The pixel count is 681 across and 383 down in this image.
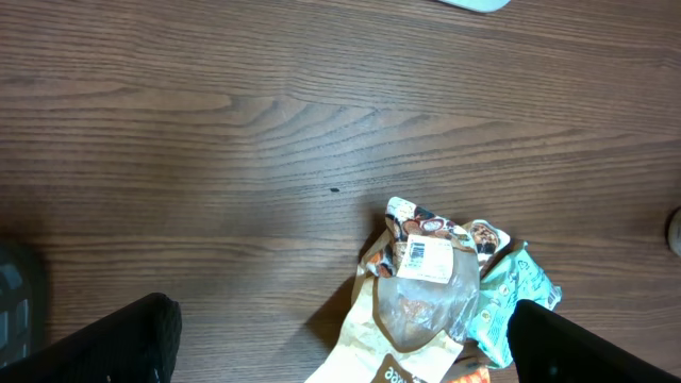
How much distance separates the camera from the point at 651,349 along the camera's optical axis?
1.381 feet

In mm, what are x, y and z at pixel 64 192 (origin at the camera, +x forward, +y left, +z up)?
(273, 222, 1)

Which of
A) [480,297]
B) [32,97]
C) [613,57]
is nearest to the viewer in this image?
[32,97]

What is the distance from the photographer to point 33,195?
10.59 inches

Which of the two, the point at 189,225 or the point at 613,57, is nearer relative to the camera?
the point at 189,225

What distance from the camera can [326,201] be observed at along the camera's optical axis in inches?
12.65

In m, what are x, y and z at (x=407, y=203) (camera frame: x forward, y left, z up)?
(0.281, -0.053, -0.009)

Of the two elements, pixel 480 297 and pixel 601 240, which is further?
pixel 601 240

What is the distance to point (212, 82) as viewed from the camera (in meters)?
0.294

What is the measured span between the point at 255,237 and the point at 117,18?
0.693 feet

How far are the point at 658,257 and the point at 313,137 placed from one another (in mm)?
443

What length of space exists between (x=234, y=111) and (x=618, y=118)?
16.62 inches

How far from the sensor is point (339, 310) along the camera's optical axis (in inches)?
12.98

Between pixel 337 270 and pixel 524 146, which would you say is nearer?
pixel 337 270

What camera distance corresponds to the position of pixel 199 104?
0.293 m

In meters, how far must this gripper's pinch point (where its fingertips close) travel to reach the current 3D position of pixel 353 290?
0.236

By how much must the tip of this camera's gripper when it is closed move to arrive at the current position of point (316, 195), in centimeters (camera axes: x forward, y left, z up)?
(22.4, 2.2, 3.1)

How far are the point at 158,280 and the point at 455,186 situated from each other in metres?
0.290

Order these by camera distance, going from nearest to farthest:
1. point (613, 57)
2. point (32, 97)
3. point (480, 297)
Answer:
1. point (32, 97)
2. point (480, 297)
3. point (613, 57)

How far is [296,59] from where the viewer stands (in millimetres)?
309

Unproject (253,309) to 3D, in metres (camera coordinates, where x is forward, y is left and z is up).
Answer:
(0.312, 0.080, -0.105)

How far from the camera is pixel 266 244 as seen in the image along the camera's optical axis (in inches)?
12.24

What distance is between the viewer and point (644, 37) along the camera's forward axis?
1.297 feet

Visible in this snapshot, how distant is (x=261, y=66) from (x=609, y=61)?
38.4 centimetres

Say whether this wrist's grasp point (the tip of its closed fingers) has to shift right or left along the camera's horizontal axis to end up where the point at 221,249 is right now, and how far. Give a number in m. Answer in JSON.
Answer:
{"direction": "left", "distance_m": 0.104}

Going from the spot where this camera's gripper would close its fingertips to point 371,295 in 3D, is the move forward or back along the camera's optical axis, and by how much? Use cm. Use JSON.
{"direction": "forward", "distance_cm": 20.7}

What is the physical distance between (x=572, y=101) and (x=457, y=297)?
0.255 metres
